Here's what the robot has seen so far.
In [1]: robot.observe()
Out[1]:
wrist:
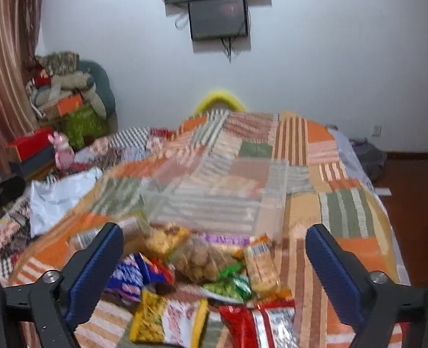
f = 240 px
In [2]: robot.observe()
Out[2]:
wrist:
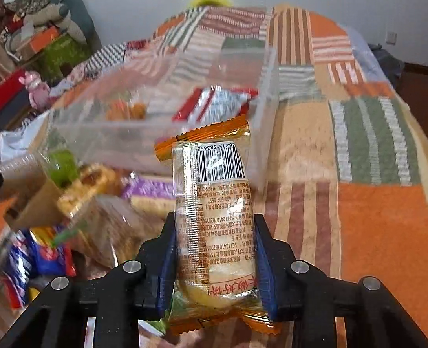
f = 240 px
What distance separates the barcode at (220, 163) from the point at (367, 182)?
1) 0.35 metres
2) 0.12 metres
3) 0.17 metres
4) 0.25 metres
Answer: 3)
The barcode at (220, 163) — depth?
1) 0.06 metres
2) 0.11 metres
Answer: 2)
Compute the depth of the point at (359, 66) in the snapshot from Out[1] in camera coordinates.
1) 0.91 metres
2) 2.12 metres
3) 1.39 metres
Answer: 3)
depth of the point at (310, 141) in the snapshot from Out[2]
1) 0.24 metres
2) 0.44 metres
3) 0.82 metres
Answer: 1)
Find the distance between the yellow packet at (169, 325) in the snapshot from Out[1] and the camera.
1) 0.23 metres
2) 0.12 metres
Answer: 1)
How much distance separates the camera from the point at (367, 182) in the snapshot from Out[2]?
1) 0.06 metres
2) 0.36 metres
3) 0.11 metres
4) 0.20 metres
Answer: 4)
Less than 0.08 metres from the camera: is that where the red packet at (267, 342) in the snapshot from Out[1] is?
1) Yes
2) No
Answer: 2)
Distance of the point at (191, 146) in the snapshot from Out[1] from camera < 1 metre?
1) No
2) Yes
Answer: 2)
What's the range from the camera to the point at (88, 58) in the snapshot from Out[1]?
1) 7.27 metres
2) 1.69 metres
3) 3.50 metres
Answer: 2)
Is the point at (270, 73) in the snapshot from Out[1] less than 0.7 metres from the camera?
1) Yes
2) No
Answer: 2)
